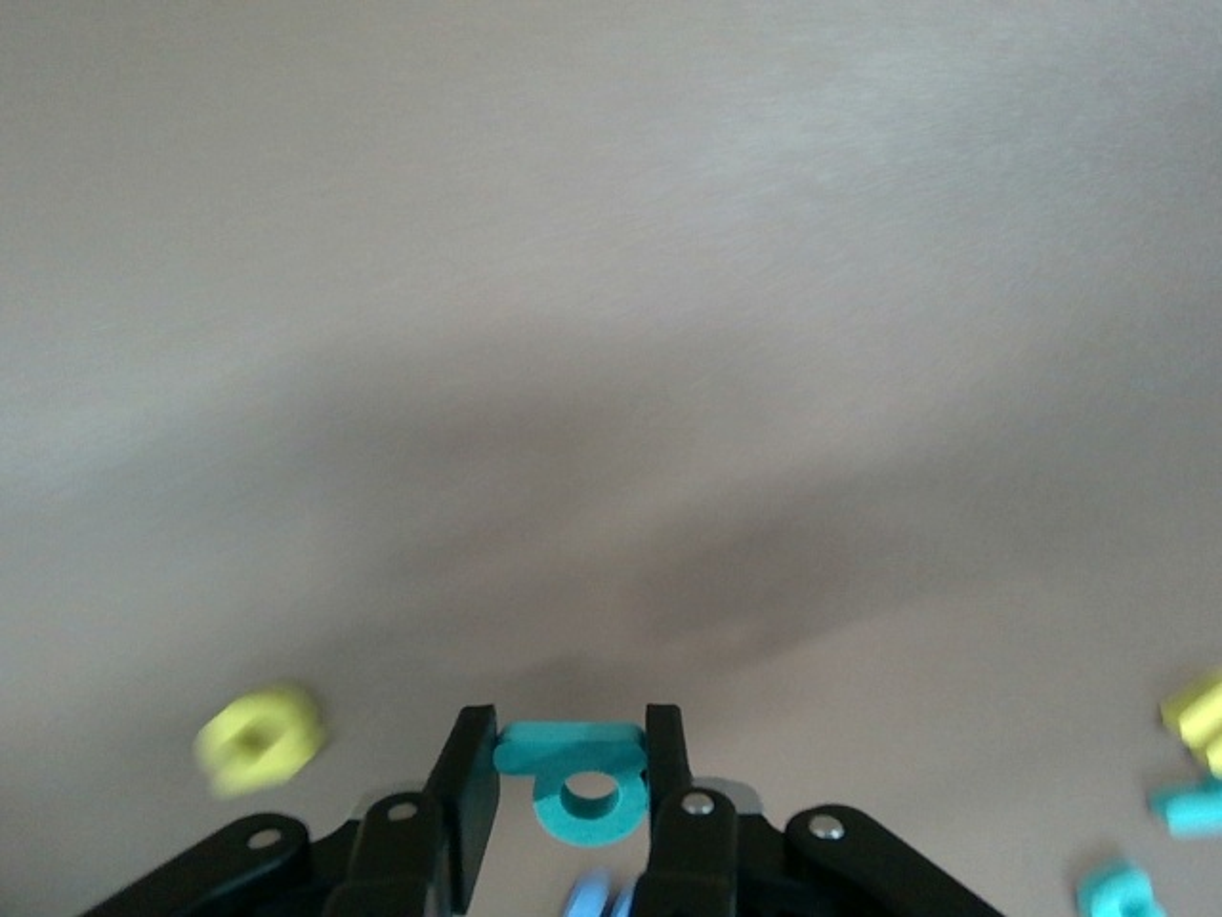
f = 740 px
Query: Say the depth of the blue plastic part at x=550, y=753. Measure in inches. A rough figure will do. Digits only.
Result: 6
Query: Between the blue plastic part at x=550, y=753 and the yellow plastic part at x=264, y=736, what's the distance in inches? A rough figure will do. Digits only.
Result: 4
